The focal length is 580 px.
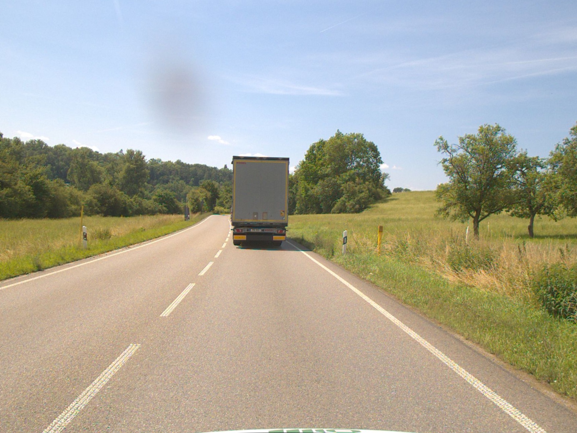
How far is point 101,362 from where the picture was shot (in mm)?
6009

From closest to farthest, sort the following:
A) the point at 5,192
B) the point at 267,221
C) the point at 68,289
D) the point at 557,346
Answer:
the point at 557,346
the point at 68,289
the point at 267,221
the point at 5,192

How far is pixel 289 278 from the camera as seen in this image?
14.3m

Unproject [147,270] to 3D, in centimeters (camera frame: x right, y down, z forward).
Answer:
(-374, 137, 1539)

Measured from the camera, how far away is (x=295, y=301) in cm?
1042

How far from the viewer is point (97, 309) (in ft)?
30.2

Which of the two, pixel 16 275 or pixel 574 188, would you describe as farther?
pixel 574 188

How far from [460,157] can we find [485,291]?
22.1 m

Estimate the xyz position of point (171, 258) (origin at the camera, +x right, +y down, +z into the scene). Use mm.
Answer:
(-3904, 1336, 19383)

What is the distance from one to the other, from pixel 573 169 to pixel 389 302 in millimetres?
23302

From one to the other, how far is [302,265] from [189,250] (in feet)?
23.4

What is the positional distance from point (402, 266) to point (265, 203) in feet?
35.8

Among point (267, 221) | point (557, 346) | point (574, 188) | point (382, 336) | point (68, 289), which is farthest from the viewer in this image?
point (574, 188)

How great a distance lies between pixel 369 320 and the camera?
8.67 meters

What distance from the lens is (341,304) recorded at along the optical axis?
402 inches

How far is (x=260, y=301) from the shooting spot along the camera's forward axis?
34.0ft

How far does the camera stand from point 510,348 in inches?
263

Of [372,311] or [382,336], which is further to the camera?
[372,311]

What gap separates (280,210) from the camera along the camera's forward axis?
2565 centimetres

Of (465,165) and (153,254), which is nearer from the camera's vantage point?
(153,254)

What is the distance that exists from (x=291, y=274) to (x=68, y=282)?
5.56 meters

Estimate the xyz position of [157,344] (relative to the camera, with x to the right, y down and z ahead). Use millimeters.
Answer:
(-1553, 1445, 6878)

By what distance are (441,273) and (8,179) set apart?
217ft
